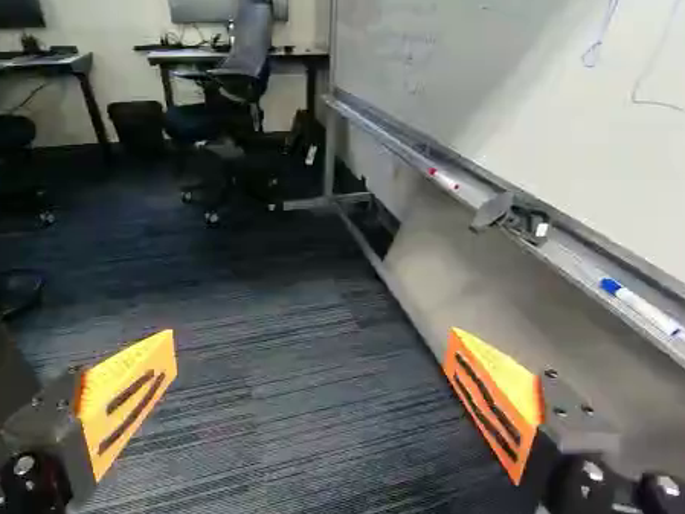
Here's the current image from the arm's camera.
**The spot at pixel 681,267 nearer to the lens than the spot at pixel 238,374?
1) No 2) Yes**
2)

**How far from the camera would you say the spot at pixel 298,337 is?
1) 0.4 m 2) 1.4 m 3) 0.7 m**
2)

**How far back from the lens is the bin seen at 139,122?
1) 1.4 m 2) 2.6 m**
2)

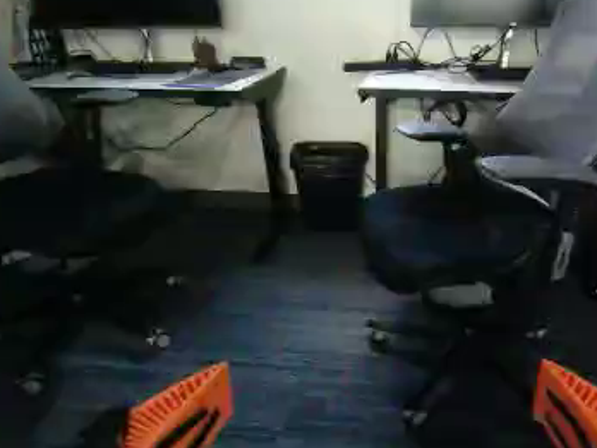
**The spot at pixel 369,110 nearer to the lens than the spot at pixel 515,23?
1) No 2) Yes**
1)

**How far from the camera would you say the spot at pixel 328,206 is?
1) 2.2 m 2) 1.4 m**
1)

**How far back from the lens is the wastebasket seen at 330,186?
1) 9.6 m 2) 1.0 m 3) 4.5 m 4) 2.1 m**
4)

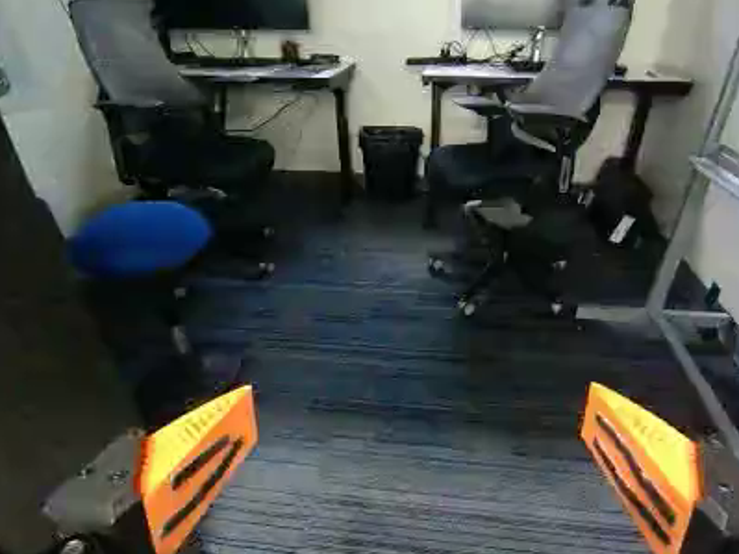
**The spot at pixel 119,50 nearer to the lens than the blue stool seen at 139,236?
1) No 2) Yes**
1)

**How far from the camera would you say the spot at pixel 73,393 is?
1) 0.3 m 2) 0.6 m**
2)

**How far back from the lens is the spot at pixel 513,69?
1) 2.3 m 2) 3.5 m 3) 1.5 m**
1)

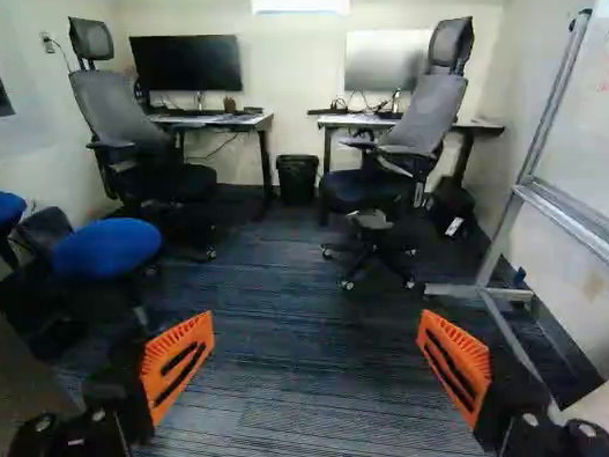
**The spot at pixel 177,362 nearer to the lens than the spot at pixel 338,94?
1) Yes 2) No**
1)

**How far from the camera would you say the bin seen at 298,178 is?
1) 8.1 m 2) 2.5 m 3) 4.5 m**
2)

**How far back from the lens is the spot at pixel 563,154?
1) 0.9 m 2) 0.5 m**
1)

